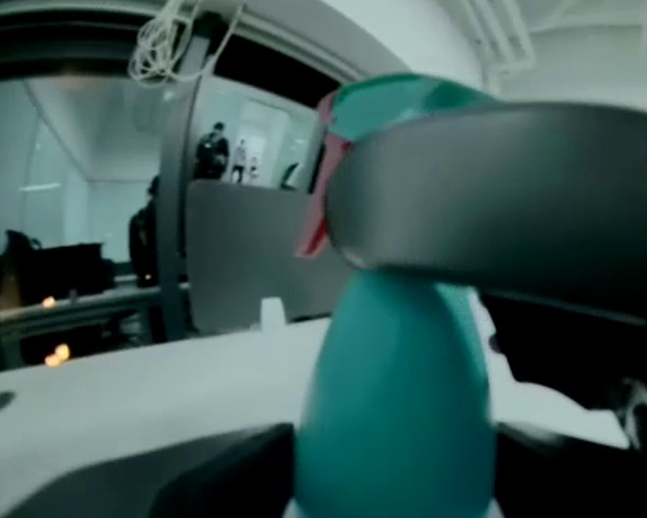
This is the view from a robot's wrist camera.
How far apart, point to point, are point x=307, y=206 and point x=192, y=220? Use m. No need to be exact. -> Just about 0.20 m.
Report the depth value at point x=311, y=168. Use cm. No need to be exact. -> Somewhere near 139 cm.
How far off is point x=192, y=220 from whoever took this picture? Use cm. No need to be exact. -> Point x=192, y=220 sits about 36 cm away.
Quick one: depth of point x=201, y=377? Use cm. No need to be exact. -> Estimated at 25 cm.
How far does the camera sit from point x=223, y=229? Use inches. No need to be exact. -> Looks like 15 in.
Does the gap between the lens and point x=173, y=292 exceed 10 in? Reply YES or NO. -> YES
